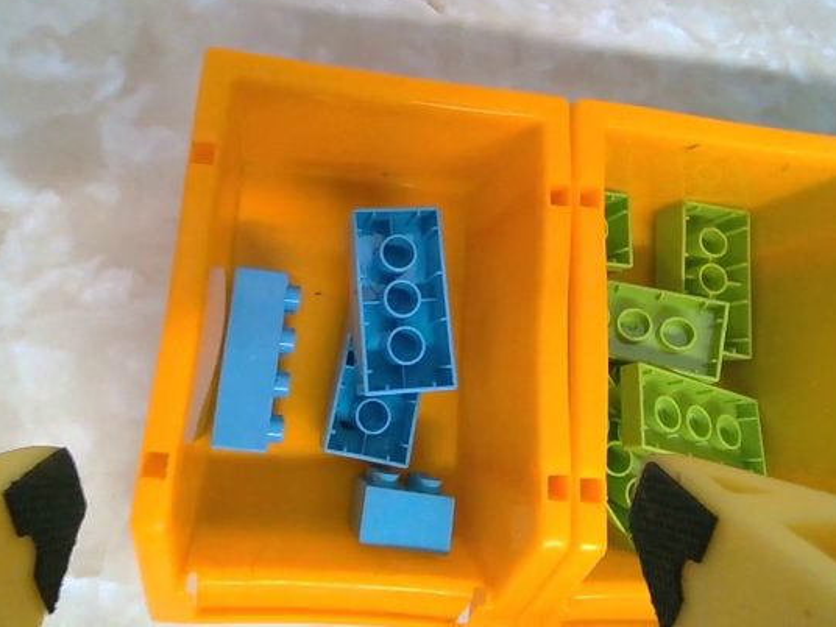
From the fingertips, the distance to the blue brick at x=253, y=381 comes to 12.6 centimeters.
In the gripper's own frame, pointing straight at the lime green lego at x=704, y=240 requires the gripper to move down.
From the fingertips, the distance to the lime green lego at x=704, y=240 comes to 23.6 centimeters.
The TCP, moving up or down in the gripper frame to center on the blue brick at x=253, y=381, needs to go 6.1 centimeters down.
